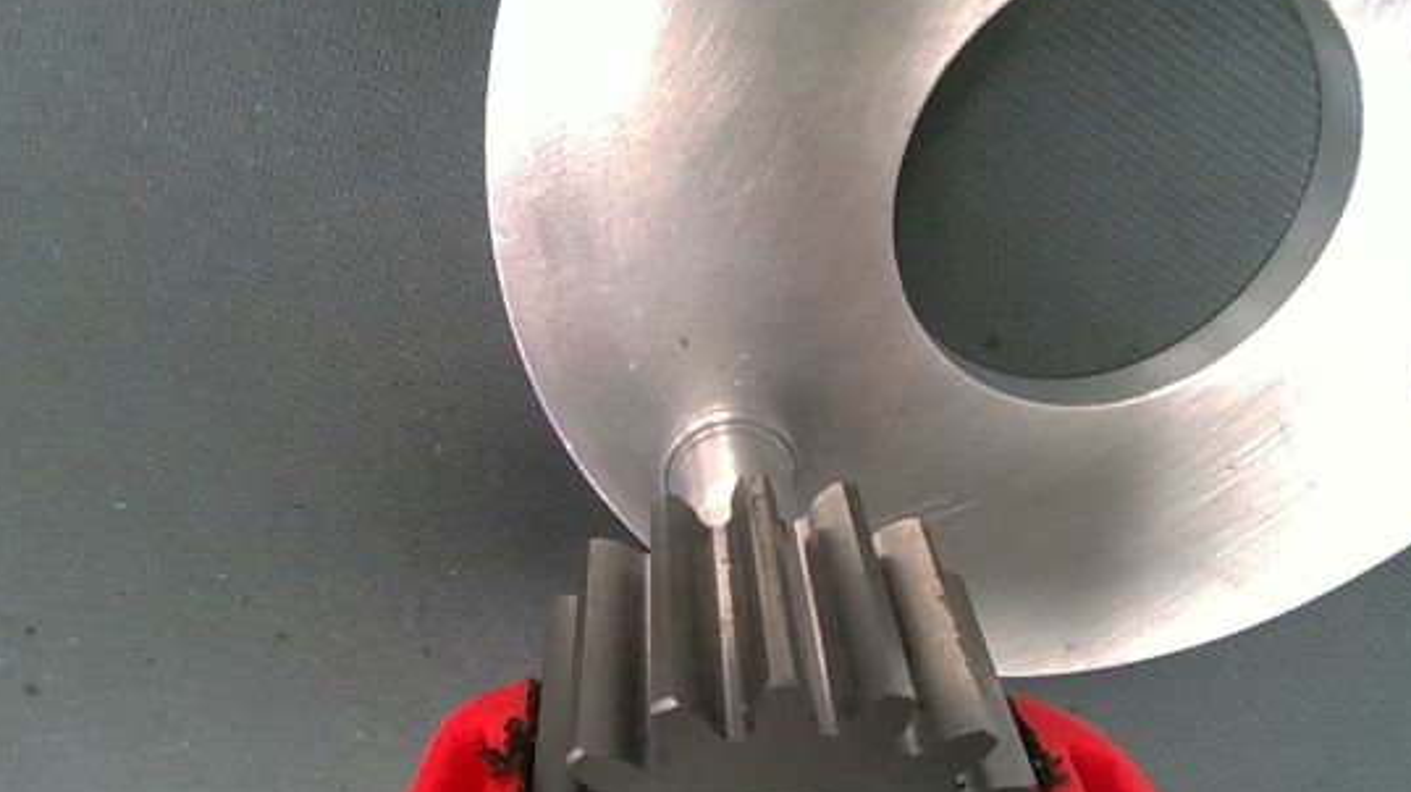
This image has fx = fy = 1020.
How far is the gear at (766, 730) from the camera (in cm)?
8.2
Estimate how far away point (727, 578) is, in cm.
8.3
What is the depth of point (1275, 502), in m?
0.13
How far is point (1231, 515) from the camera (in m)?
0.14
